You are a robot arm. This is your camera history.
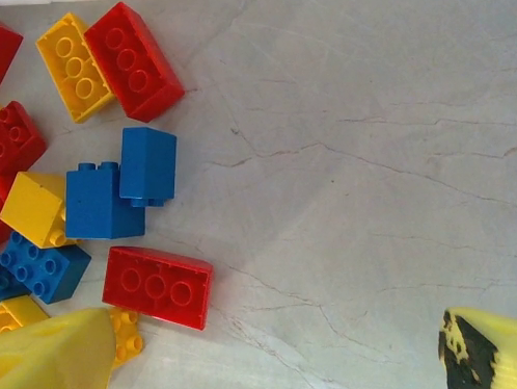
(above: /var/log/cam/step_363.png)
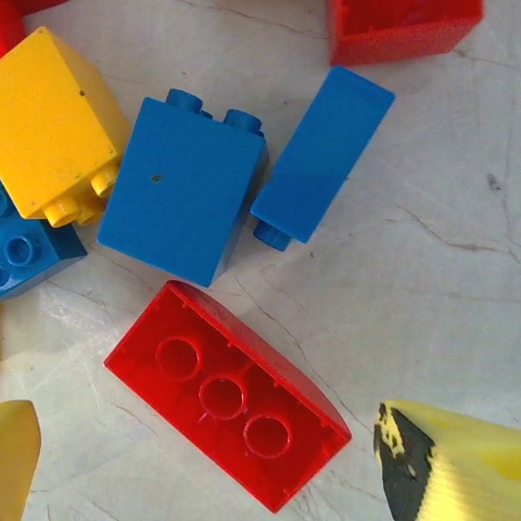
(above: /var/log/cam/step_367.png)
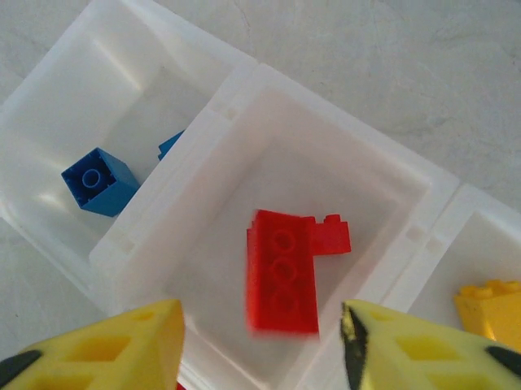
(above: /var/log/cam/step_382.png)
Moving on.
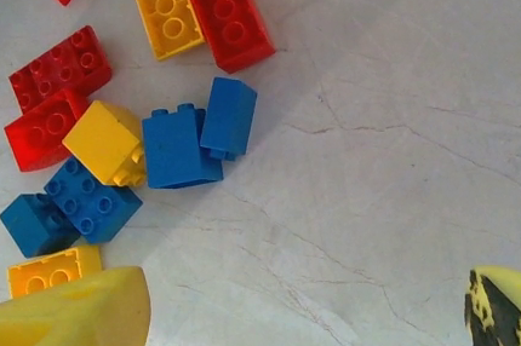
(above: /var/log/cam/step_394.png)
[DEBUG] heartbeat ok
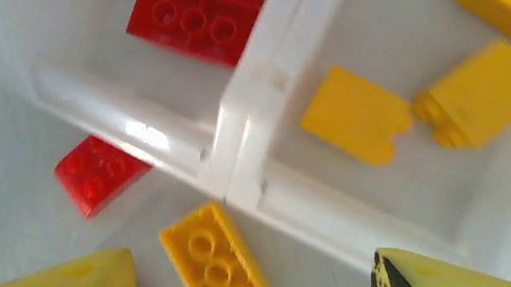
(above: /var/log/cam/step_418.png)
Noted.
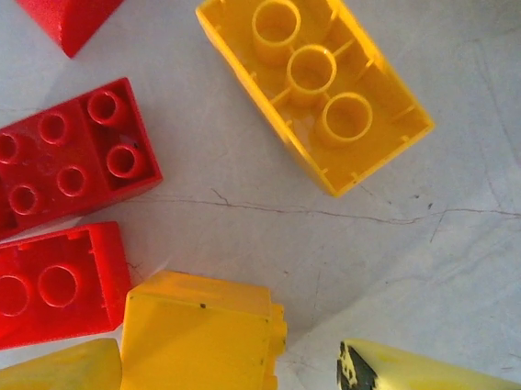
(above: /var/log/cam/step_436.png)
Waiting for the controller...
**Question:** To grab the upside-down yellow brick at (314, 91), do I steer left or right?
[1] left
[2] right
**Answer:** 2

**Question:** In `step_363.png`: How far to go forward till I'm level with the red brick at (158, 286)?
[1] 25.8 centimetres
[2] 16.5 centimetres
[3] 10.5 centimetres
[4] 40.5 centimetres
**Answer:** 3

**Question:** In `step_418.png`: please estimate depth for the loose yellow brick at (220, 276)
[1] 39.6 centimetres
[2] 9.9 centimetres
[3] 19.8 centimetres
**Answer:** 3

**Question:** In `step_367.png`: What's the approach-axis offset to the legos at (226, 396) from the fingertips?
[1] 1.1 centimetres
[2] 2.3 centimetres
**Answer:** 2

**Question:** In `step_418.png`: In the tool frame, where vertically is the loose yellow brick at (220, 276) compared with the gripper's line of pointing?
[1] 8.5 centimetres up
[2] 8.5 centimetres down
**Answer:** 2

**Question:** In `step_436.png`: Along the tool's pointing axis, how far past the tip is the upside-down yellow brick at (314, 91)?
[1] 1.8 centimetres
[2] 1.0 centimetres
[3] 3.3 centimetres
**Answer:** 3

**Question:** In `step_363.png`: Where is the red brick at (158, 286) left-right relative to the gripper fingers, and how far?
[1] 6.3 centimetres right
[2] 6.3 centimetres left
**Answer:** 2

